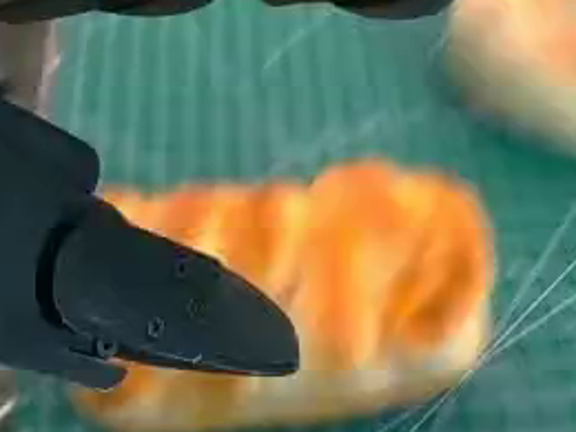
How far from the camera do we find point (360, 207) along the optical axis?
21.2cm

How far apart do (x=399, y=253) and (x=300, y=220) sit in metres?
0.025

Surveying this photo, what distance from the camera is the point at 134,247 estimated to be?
106 mm

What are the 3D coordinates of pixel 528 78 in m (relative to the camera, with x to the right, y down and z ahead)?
(0.072, -0.041, 0.259)

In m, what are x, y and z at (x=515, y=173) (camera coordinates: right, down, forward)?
(0.071, -0.013, 0.272)

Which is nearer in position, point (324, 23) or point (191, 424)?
point (191, 424)

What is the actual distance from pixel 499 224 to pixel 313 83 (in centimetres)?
8.0

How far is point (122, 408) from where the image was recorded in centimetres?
20.6

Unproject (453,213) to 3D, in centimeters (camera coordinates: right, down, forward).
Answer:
(4.0, -0.1, 21.3)

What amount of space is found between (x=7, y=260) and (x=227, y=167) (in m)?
0.185

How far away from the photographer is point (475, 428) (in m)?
0.229

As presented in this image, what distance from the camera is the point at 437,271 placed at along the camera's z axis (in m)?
0.206

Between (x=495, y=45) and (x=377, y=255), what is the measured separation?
0.305 ft

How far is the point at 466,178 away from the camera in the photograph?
271 mm

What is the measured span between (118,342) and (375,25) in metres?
0.227

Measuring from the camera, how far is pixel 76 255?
0.323 ft

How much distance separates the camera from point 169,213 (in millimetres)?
214

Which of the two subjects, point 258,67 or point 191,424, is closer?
point 191,424

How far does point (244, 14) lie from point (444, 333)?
0.159 meters

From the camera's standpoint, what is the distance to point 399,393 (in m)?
0.207
